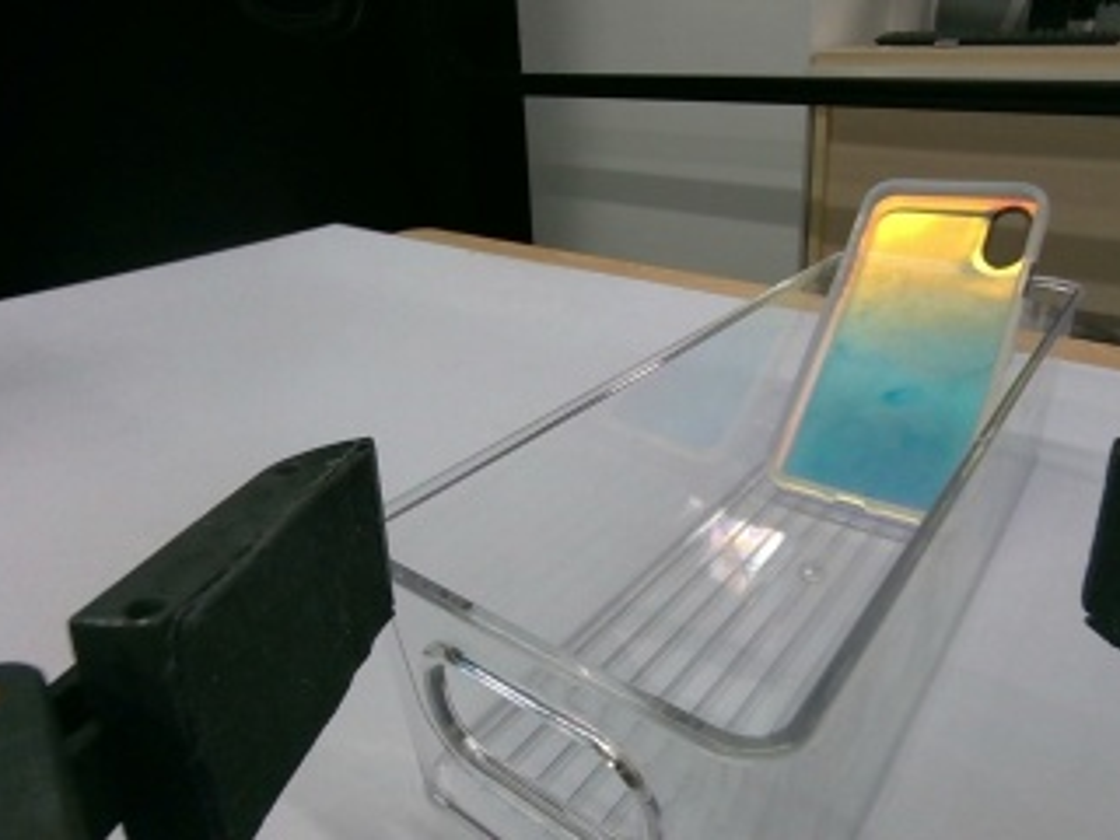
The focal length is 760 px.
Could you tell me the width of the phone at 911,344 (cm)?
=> 7.3 cm
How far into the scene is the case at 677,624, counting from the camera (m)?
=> 0.226 m
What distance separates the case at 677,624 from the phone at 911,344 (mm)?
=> 146 mm
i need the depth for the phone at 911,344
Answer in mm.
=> 295 mm
